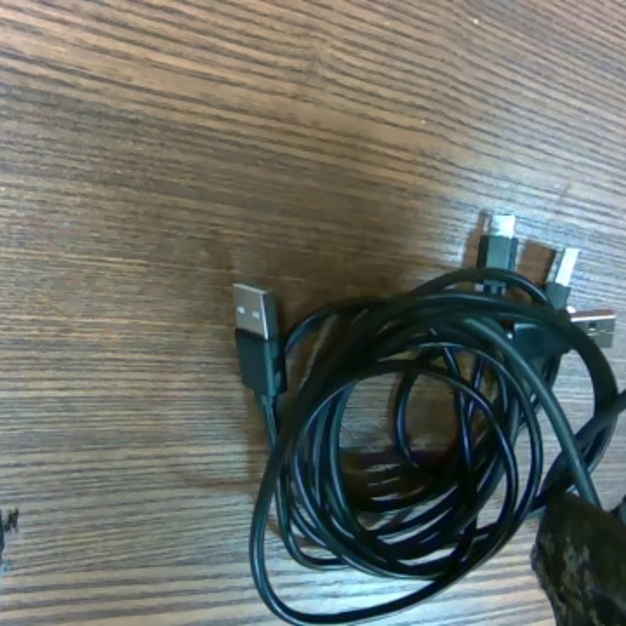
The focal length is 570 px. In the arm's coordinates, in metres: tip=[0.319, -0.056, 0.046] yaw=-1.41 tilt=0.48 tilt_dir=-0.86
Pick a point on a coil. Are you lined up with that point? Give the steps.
Coil: pixel (418, 442)
Spot straight below the gripper: (181, 394)
Error right in the picture ≈ 0.081 m
Error up in the picture ≈ -0.028 m
Picture right, in the arm's axes = (cos(yaw), sin(yaw)) = (cos(-1.41), sin(-1.41)) = (0.160, -0.987)
Picture up, in the arm's axes = (-sin(yaw), cos(yaw)) = (0.987, 0.160)
Move = error right * picture right + error up * picture up = 0.081 * (0.160, -0.987) + (-0.028) * (0.987, 0.160) = (-0.015, -0.084) m
Goal = tip + move = (0.319, -0.056) + (-0.015, -0.084) = (0.304, -0.140) m
Distance to move = sqrt((-0.015)^2 + (-0.084)^2) = 0.085 m
Lined up (within 0.02 m)? 0.085 >= 0.02, so no
